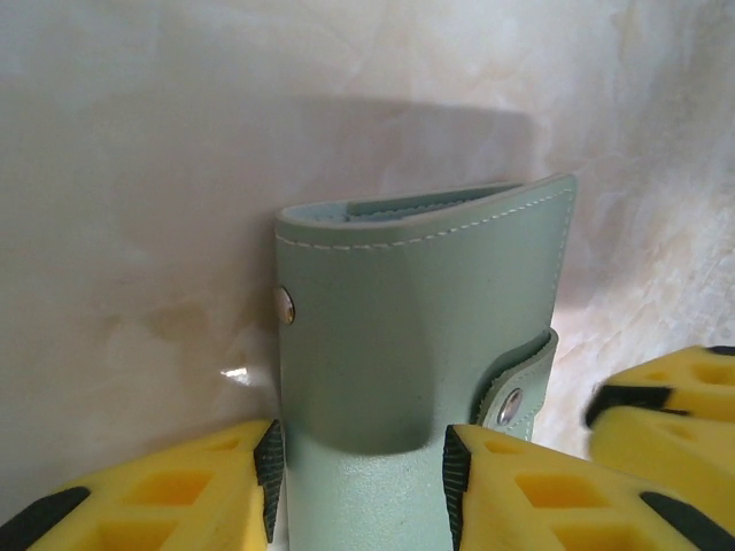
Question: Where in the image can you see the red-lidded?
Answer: I can't find the red-lidded in this picture.

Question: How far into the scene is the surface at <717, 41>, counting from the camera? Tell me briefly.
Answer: Approximately 0.171 meters.

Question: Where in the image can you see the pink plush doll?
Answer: I don't see any pink plush doll in this image.

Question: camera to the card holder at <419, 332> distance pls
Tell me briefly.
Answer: It's roughly 0.082 meters from the lens.

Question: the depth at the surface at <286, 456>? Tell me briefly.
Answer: Looks like 0.097 meters.

